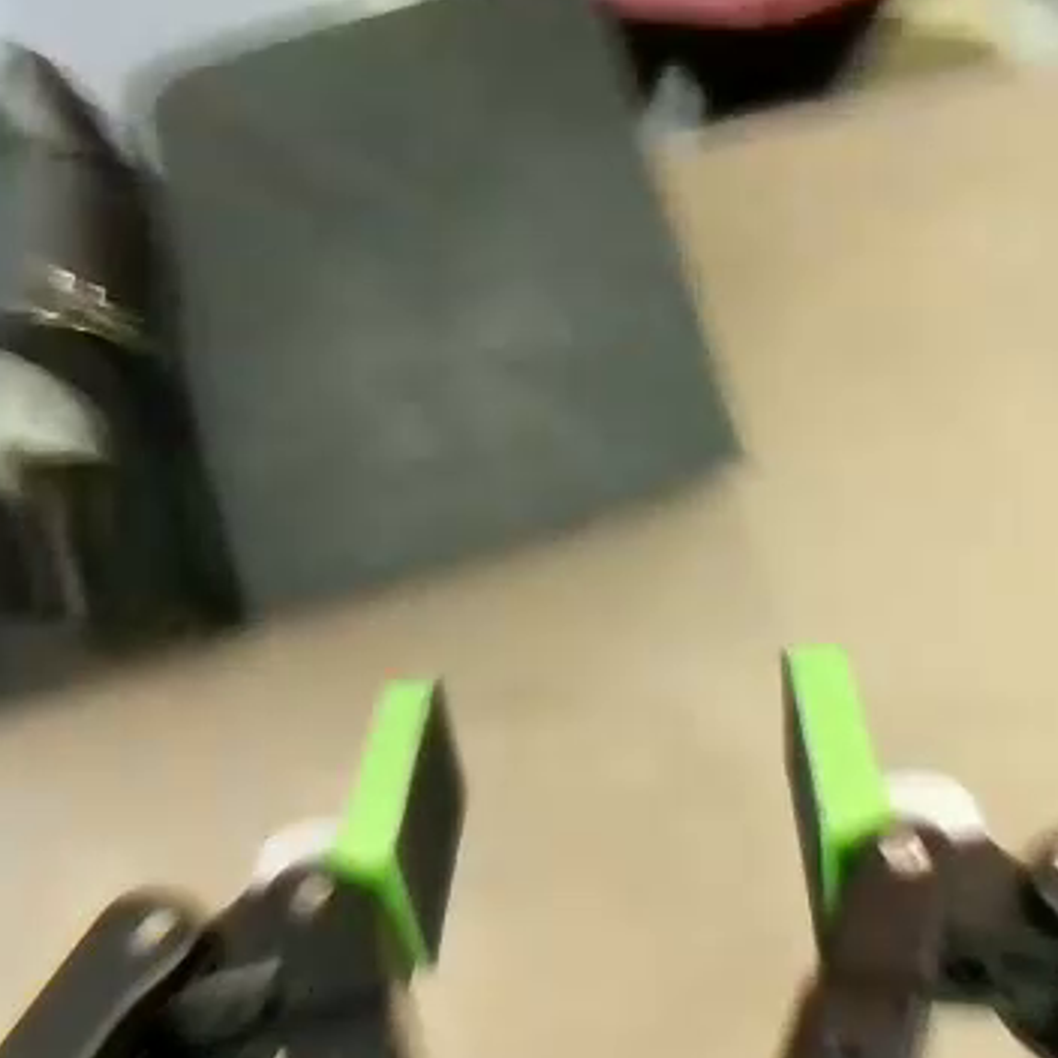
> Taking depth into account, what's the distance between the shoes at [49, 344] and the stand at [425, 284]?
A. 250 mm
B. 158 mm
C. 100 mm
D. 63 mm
B
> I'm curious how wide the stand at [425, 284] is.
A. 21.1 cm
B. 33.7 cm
A
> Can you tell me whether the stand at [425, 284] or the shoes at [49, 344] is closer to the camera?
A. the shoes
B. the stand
A
